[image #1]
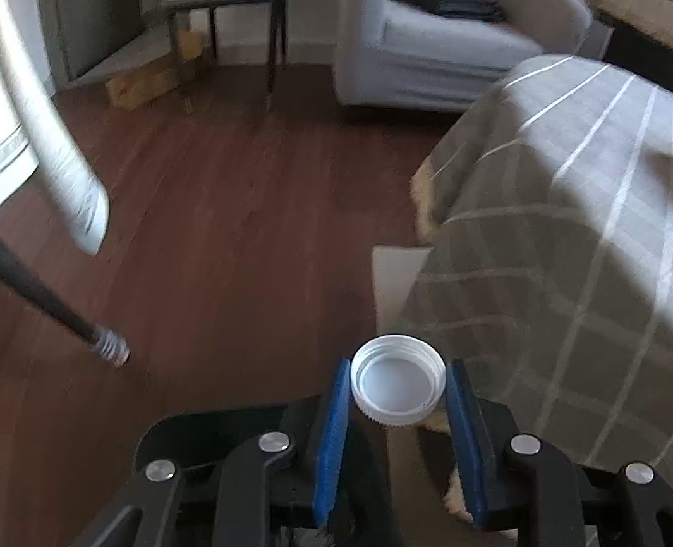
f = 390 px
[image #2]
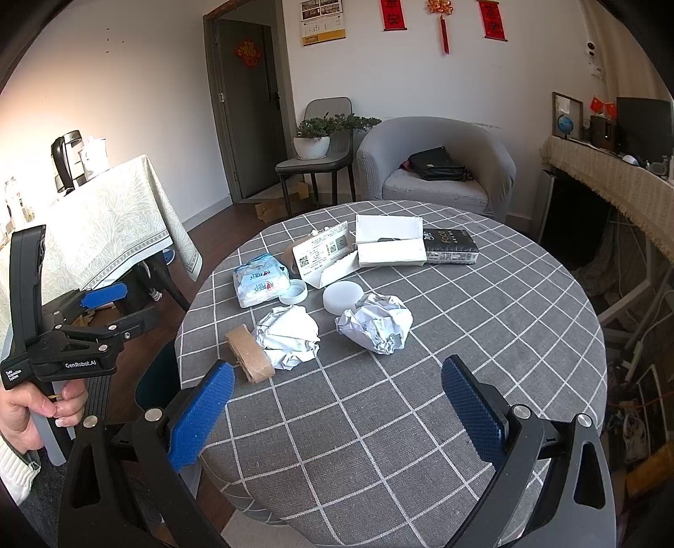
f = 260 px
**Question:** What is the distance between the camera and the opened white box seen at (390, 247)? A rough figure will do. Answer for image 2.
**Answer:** 27 cm.

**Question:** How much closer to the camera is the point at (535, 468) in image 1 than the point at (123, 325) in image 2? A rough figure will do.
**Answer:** 8 cm.

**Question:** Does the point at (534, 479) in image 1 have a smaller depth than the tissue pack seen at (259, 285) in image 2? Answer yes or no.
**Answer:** Yes.

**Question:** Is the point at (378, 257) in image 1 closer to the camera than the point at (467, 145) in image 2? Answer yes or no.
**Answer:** Yes.

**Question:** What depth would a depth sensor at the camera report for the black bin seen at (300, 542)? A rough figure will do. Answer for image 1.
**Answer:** 45 cm.

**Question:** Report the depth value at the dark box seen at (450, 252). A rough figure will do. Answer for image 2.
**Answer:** 27 cm.

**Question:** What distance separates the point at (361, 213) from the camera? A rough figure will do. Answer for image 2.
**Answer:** 43 cm.

